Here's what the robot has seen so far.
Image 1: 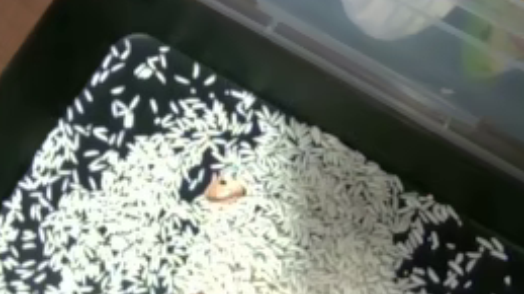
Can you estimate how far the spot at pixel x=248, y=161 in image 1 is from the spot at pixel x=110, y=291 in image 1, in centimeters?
7.7

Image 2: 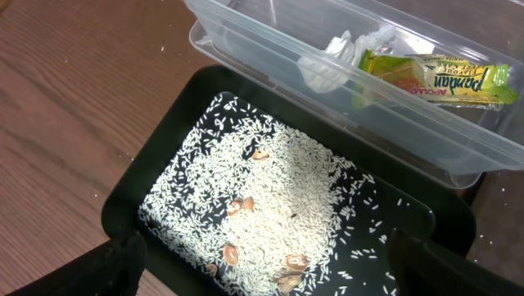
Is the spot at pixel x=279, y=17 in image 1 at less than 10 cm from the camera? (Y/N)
N

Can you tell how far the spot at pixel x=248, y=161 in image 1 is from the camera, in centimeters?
27.1

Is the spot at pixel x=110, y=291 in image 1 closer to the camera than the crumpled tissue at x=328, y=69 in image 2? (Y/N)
N

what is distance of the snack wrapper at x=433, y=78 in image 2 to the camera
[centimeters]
25.0

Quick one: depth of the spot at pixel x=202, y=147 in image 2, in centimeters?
28.1

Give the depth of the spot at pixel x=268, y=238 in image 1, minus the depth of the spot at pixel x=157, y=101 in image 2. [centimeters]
-4.3

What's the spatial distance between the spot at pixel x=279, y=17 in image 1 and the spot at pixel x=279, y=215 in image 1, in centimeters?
8.3

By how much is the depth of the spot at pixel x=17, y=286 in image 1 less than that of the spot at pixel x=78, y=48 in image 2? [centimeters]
7.2

